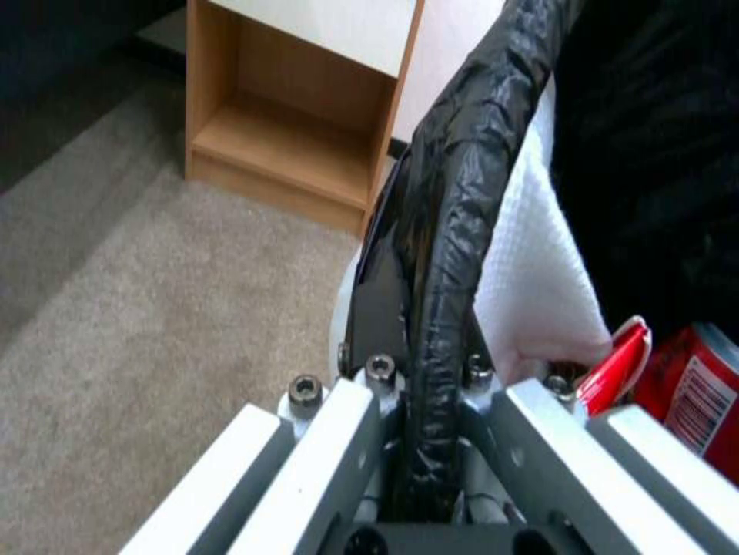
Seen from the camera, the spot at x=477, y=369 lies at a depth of 93 mm.
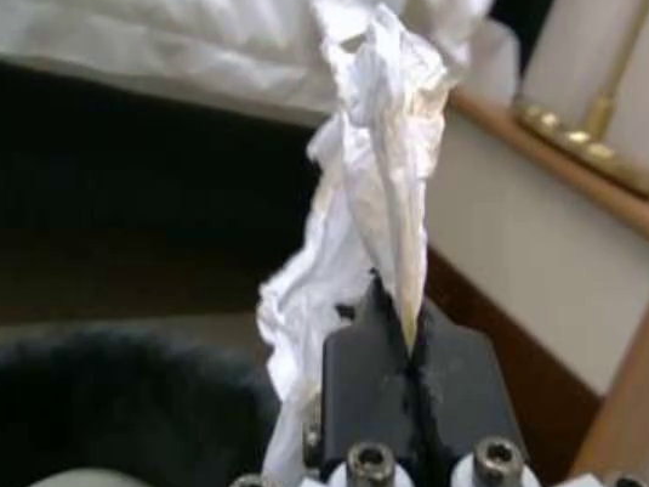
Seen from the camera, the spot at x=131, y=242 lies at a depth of 938 mm.
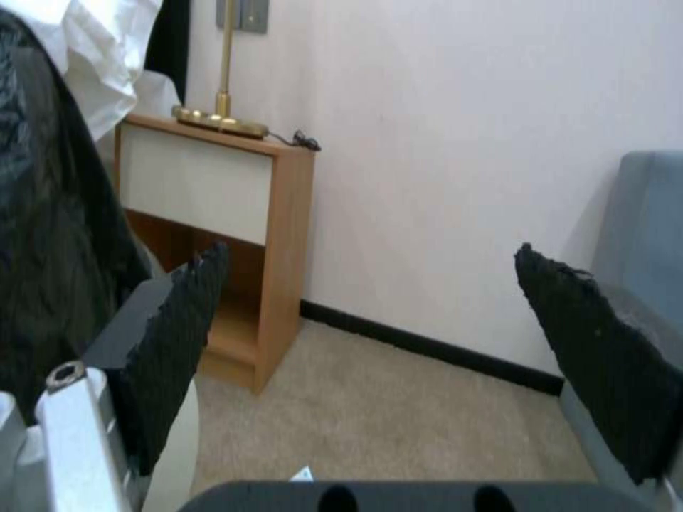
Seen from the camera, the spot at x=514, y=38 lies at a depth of 897 mm.
